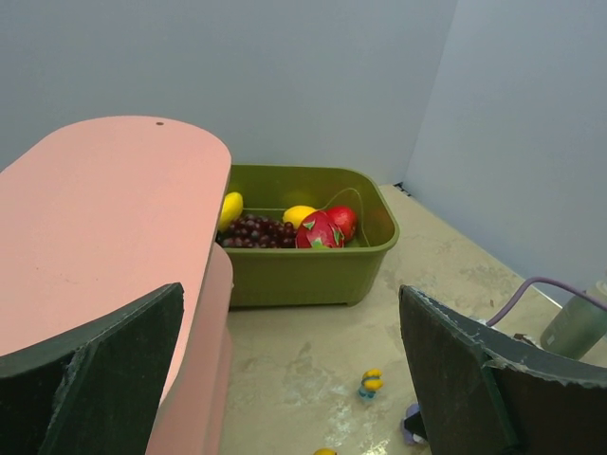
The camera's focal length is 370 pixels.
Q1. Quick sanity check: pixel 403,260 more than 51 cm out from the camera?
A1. yes

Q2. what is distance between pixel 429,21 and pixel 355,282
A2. around 65.2 cm

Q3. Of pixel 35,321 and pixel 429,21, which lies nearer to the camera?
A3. pixel 35,321

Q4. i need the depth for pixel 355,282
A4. around 65.3 cm

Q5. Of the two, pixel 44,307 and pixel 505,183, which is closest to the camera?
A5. pixel 44,307

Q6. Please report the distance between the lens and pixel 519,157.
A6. around 83.4 cm

